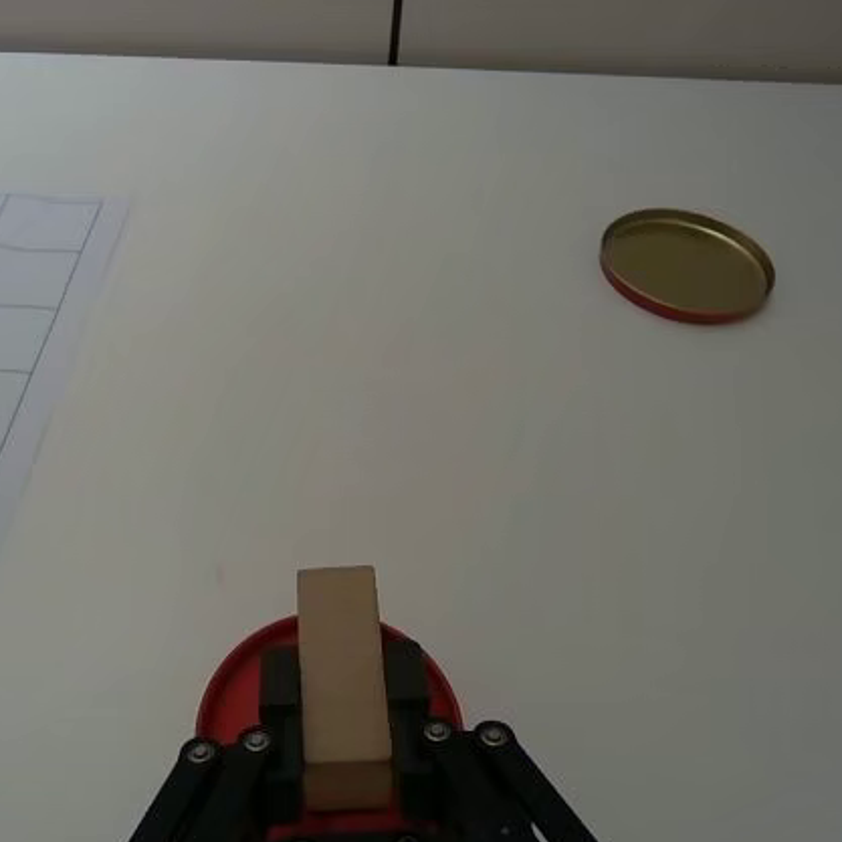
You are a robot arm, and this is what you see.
[request] will need to grip the stamp, how wide is it
[reply] 1.7 cm
[request] Who is nearer to the camera, the gold lid or the tabletop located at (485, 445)?
[reply] the tabletop
[request] what is distance of the stamp to the camera
[reply] 16.8 cm
[request] Give the depth of the red dish relative to the camera.
[reply] 19.6 cm
